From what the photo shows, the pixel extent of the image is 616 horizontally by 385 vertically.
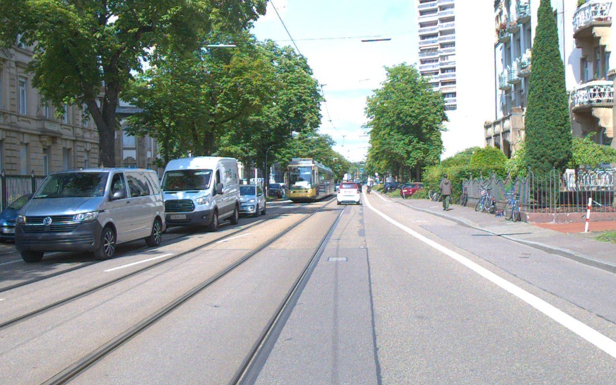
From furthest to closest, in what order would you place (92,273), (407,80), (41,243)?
(407,80) → (41,243) → (92,273)

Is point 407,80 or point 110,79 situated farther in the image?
point 407,80

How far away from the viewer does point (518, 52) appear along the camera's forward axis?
4833cm

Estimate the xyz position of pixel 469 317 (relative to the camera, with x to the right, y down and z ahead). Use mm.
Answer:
(1832, 1345, 7758)

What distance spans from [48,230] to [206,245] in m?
4.41

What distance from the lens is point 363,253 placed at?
14613 millimetres

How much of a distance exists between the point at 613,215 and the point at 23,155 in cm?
3394

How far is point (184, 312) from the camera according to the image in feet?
27.0

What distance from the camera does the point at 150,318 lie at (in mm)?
7878

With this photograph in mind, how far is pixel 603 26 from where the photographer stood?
1193 inches

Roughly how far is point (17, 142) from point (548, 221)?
31.5 m

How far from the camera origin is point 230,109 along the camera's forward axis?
43.2 metres

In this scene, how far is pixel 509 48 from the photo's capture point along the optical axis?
169 ft

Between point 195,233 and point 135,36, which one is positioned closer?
point 195,233

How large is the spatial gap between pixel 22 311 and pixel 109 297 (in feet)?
3.99

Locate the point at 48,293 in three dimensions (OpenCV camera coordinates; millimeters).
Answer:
(-3778, 1399, 10017)

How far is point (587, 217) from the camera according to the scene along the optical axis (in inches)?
868

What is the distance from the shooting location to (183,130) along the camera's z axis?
144 feet

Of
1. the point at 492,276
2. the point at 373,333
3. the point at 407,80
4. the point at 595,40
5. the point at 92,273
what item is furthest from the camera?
the point at 407,80

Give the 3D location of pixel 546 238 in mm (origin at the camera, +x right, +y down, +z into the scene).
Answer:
(6011, 1102, 17177)

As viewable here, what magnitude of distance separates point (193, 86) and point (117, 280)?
2751 cm

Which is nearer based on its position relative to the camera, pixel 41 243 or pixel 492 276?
pixel 492 276

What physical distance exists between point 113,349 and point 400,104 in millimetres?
66875
